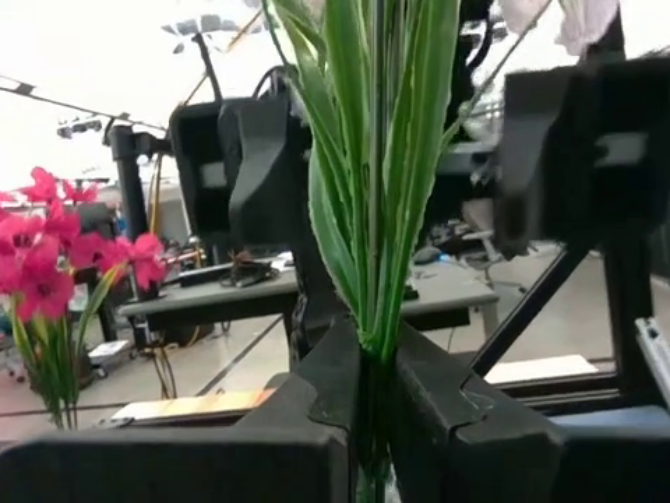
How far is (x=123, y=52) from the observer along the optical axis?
3472 millimetres

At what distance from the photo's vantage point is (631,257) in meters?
0.494

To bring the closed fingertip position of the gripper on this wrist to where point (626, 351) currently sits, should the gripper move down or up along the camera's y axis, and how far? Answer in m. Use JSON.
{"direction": "down", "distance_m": 0.093}

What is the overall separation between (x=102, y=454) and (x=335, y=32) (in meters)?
0.083

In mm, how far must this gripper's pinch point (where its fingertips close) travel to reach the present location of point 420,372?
35

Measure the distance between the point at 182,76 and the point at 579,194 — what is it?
13.279ft

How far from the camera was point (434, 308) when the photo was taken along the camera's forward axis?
2.977ft

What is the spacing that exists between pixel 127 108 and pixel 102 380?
2280 mm

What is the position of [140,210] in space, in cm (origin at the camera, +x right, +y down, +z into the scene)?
(-44.0, -9.3, 101.2)

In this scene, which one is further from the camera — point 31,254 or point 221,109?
point 31,254

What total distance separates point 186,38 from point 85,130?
1.253m

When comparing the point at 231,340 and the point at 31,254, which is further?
the point at 231,340

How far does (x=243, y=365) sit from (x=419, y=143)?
3590 mm

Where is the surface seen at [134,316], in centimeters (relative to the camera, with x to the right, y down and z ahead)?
(-43.2, 14.0, 96.3)

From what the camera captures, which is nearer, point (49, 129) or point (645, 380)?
point (645, 380)

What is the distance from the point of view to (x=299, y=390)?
0.223 feet

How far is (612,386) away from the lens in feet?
1.773

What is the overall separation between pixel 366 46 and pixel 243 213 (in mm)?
49

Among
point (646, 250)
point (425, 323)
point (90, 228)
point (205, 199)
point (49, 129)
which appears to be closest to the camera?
point (205, 199)

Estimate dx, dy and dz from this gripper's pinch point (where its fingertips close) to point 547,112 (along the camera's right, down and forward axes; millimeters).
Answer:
(55, -62, 27)

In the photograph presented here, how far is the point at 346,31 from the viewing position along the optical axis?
0.090m

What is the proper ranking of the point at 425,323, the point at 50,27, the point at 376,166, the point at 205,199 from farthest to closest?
1. the point at 50,27
2. the point at 425,323
3. the point at 205,199
4. the point at 376,166

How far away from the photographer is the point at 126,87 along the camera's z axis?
3.648 meters

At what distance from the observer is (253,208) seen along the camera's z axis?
0.395 ft

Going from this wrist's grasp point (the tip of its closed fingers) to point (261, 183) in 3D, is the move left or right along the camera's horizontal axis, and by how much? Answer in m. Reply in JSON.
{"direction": "left", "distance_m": 0.029}

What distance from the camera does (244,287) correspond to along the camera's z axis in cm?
96.6

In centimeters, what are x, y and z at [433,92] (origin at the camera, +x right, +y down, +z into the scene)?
(1.9, -3.1, 8.9)
